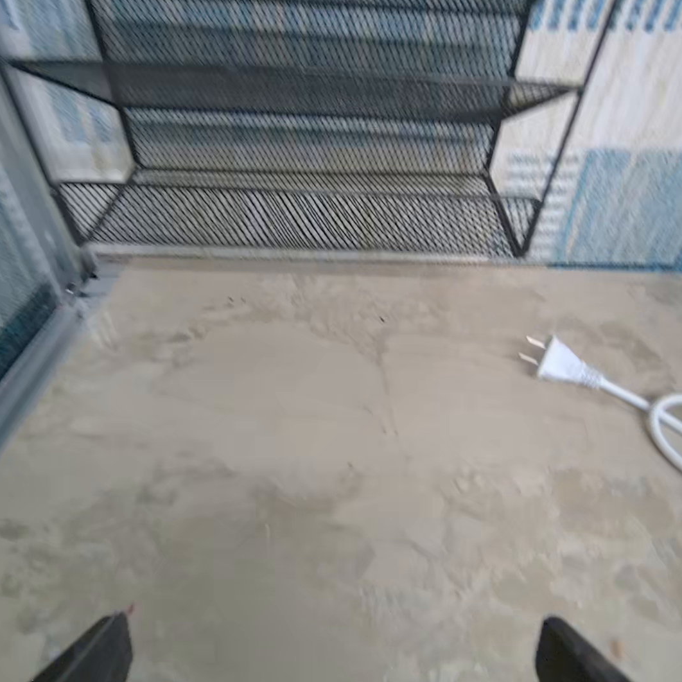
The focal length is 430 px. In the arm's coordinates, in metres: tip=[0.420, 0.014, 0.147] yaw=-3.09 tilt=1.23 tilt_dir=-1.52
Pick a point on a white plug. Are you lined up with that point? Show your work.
White plug: pixel (560, 365)
Spot straight below the gripper: (336, 674)
Error right in the image ≈ 0.156 m
Error up in the image ≈ 0.163 m
Image right, in the arm's axes = (cos(yaw), sin(yaw)) = (cos(-3.09), sin(-3.09)) = (-0.999, -0.052)
Image up, in the arm's axes = (-sin(yaw), cos(yaw)) = (0.052, -0.999)
Move = error right · image right + error up · image up = 0.156 · (-0.999, -0.052) + 0.163 · (0.052, -0.999) = (-0.147, -0.171) m
New position = tip + move = (0.420, 0.014) + (-0.147, -0.171) = (0.273, -0.157) m
Length of the move = √((-0.147)² + (-0.171)²) = 0.225 m
Lined up (within 0.02 m)? 0.225 ≥ 0.02, so no
